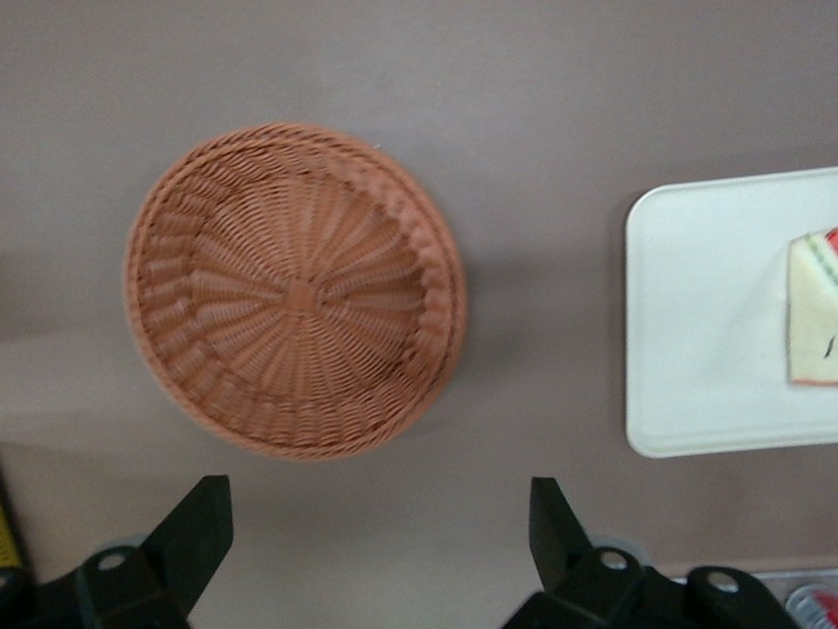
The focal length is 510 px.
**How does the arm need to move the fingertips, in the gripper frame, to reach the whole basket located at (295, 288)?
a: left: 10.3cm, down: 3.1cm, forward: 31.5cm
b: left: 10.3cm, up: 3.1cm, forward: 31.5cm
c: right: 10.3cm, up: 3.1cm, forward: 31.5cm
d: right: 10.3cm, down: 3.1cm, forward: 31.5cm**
b

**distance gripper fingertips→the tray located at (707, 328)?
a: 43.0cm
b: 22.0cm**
a

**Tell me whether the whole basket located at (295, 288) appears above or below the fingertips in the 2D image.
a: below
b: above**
b

